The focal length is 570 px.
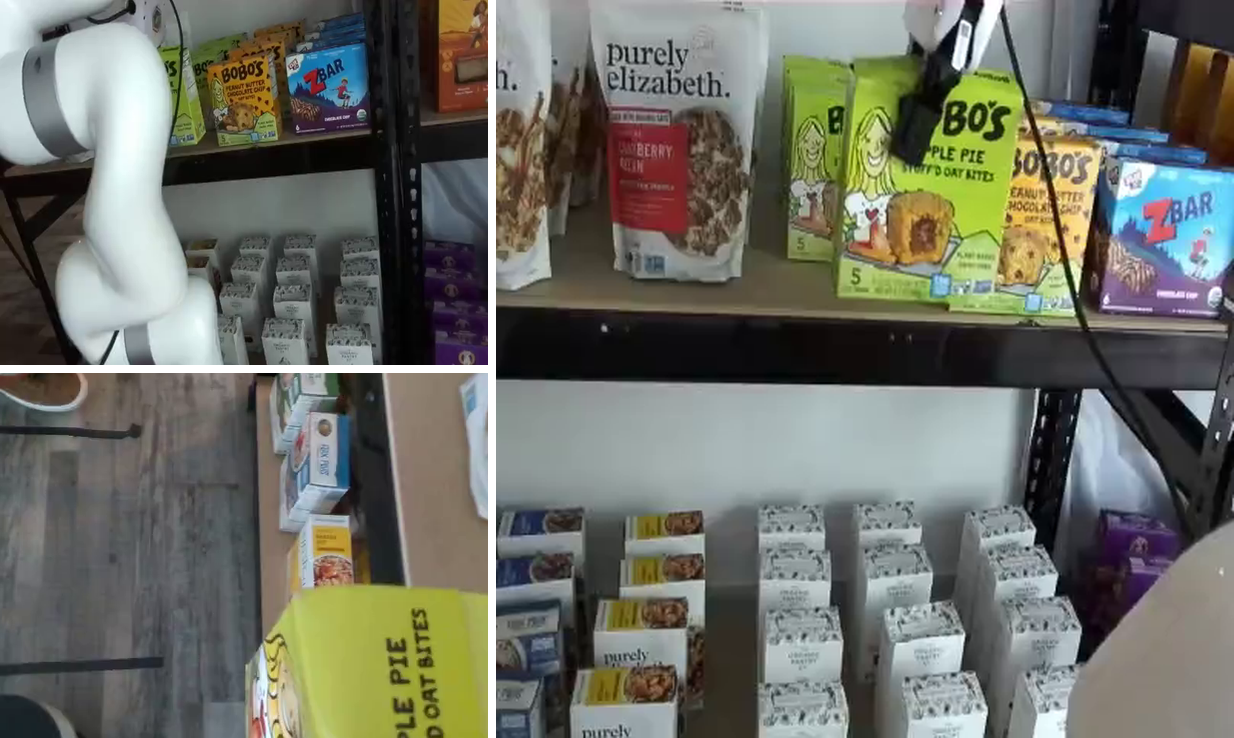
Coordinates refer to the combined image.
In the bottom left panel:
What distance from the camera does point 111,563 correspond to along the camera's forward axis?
1080mm

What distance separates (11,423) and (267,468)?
20.54 inches

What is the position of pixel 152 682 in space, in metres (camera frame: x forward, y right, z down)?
(1.017, -0.162, 0.225)

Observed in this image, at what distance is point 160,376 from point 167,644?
0.57m

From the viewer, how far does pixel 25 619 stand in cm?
103.0

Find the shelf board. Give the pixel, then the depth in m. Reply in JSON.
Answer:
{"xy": [440, 509], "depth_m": 0.365}

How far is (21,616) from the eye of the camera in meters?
1.03

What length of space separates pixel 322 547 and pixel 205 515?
0.36m

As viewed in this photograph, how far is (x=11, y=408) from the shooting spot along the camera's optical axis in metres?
1.17

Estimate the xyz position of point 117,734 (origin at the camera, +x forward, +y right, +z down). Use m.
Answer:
(0.984, -0.217, 0.305)

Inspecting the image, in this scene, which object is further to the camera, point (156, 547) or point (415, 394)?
point (156, 547)

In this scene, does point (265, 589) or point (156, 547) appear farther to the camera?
point (156, 547)

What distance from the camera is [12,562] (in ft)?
3.49

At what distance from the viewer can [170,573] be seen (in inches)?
42.75

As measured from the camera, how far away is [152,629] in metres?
1.05

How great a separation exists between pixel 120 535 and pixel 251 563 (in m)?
0.26

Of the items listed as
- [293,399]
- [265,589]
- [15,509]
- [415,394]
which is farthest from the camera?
[15,509]

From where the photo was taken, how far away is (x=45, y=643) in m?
1.02
